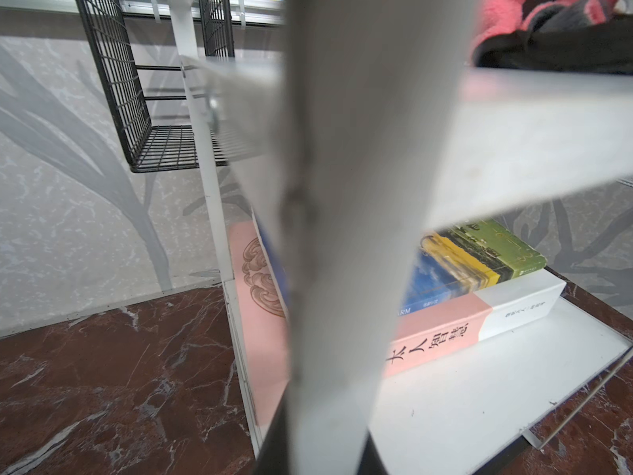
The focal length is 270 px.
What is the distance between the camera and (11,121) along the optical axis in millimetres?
309

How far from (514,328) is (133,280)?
54.3cm

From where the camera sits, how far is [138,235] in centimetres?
43.1

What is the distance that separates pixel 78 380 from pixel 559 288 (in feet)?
1.80

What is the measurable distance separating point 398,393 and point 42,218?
0.49 metres

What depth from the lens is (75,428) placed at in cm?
30.8

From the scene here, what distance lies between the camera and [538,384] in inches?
7.52

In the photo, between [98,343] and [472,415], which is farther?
[98,343]

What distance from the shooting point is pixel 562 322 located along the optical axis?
24.5 cm

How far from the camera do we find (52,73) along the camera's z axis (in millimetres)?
304

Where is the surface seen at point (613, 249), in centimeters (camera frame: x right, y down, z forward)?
(61.7, 2.3, 54.8)

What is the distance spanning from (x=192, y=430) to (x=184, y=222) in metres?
0.28

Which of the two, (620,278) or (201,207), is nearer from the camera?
(201,207)

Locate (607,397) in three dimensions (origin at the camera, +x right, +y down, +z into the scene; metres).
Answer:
(0.410, 0.210, 0.371)

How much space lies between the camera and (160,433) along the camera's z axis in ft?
1.01

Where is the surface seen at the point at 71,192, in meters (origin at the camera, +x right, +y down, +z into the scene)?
(-0.338, -0.058, 0.366)

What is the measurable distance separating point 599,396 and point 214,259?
0.63 metres

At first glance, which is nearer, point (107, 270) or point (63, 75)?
point (63, 75)

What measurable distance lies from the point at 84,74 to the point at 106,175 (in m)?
0.12

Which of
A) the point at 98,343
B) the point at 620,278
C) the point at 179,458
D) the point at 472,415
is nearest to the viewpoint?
the point at 472,415

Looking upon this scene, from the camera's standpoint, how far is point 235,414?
328mm

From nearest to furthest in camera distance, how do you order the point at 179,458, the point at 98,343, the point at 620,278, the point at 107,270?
the point at 179,458 < the point at 98,343 < the point at 107,270 < the point at 620,278

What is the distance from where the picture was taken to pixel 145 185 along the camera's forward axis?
0.40 m
